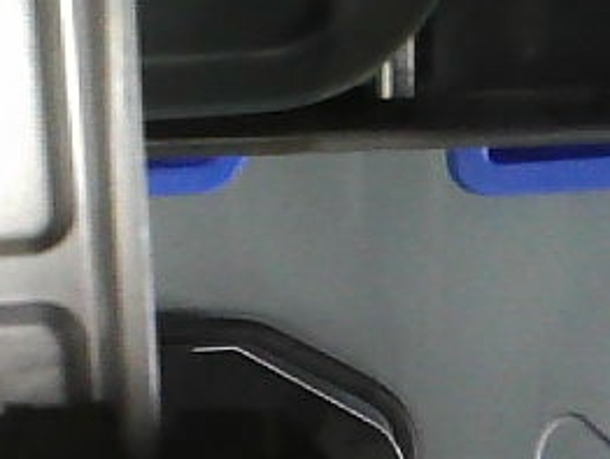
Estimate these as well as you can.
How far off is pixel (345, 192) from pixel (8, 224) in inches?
35 inches or so.
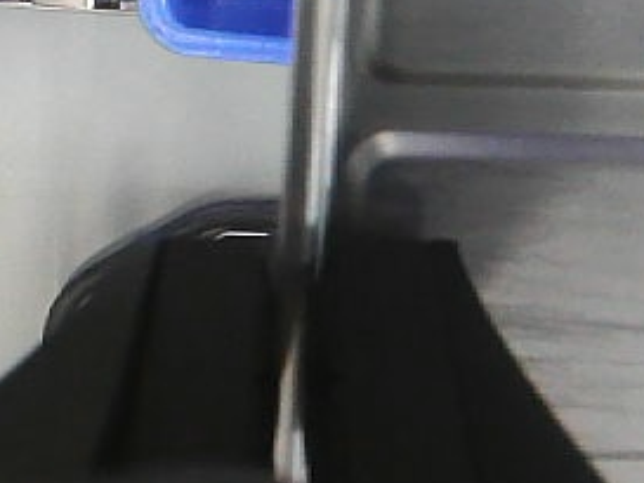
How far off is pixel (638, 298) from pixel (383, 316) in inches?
2 inches or so.
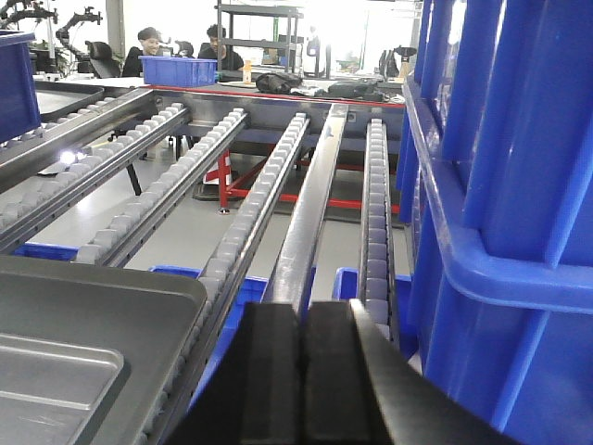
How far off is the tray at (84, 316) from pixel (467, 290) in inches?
13 inches or so.
